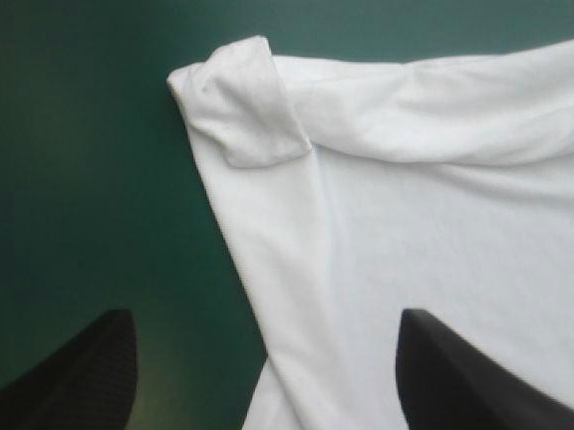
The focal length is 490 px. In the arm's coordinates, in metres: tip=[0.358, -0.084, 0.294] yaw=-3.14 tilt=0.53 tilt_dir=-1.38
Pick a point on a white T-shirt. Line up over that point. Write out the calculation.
White T-shirt: at (376, 189)
Spot straight below the gripper: (302, 309)
Error right in the image ≈ 0.049 m
Error up in the image ≈ 0.075 m
Image right, in the arm's axes = (cos(yaw), sin(yaw)) = (cos(-3.14), sin(-3.14)) = (-1.000, -0.002)
Image up, in the arm's axes = (-sin(yaw), cos(yaw)) = (0.002, -1.000)
Move = error right × image right + error up × image up = 0.049 × (-1.000, -0.002) + 0.075 × (0.002, -1.000) = (-0.049, -0.075) m
Target = tip + move = (0.358, -0.084) + (-0.049, -0.075) = (0.309, -0.159) m
Distance to move = √((-0.049)² + (-0.075)²) = 0.090 m
Already lined up (within 0.02 m)? 0.090 ≥ 0.02, so no
